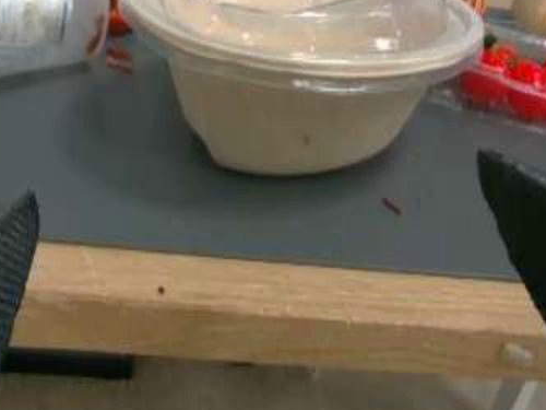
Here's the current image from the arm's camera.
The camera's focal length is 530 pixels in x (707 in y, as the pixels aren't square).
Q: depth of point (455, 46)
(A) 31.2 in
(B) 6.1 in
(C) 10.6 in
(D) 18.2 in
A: C
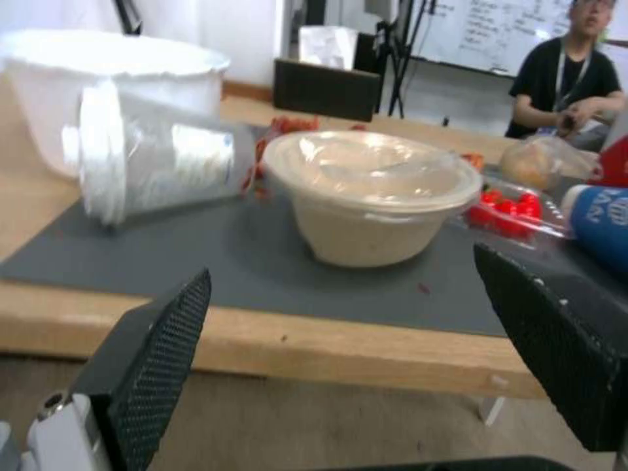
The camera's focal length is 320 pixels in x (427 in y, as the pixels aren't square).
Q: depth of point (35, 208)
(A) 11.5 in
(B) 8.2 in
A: A
